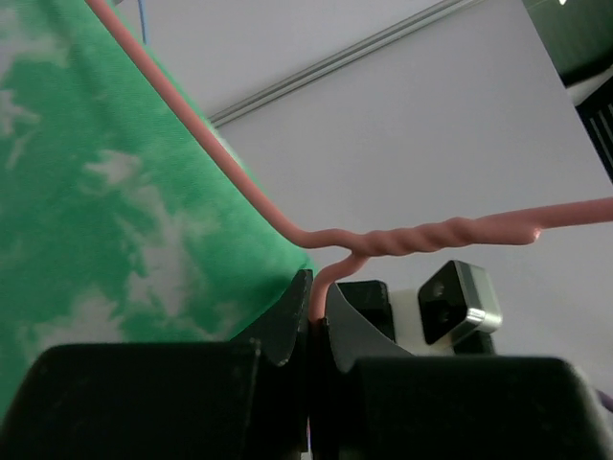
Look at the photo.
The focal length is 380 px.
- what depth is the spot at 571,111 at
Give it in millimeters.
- about 827 millimeters
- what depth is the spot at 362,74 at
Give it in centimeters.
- about 96.9 centimeters
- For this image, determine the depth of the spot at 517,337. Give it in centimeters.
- about 82.1 centimeters
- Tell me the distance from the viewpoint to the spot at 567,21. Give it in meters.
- about 1.725 meters
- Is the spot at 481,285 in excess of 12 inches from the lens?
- no
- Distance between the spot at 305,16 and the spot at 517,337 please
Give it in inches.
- about 33.1 inches
